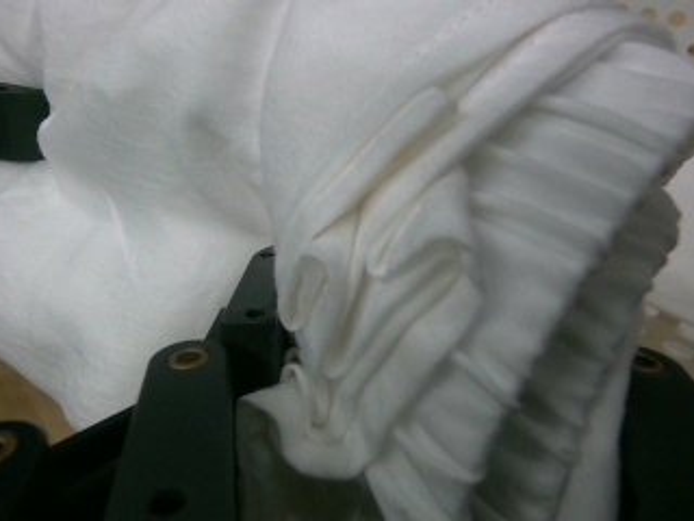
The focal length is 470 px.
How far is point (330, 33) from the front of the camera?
71mm

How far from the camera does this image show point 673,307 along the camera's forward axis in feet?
0.475

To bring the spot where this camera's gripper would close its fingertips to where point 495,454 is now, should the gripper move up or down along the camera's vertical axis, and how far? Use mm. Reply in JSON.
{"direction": "down", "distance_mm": 19}

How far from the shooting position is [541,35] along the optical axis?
0.058 meters

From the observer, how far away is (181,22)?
0.307 ft

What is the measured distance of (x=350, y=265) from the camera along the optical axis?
0.063 metres

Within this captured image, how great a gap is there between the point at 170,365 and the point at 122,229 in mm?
71

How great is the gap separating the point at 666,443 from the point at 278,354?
5.6 cm

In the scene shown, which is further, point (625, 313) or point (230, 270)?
point (230, 270)

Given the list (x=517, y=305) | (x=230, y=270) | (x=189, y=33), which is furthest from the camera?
(x=230, y=270)

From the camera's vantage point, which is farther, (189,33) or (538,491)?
(189,33)

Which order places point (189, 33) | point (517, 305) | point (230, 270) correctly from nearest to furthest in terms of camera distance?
1. point (517, 305)
2. point (189, 33)
3. point (230, 270)

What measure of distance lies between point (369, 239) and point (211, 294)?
0.221ft

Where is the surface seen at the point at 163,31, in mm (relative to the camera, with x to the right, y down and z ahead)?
(-38, -47, 95)

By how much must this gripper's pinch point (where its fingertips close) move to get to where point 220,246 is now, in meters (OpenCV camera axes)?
(-0.040, -0.010, 0.009)

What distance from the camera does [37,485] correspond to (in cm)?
5.5

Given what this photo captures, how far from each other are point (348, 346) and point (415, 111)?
0.032 m

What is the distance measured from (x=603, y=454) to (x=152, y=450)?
0.185 feet

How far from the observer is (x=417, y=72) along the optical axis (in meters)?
0.061

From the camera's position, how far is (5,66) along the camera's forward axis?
0.155m

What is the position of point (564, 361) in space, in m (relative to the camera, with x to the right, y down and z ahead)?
(0.029, 0.013, 0.063)

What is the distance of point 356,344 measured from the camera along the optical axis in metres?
0.063

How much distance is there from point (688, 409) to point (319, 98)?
0.068 meters

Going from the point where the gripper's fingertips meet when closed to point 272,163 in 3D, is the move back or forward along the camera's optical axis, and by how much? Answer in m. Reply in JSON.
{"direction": "back", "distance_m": 0.033}

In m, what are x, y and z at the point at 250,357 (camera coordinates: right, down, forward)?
(-0.016, 0.016, 0.080)

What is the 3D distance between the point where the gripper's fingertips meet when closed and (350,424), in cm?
5.0

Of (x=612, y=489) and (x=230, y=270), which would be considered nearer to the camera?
(x=612, y=489)
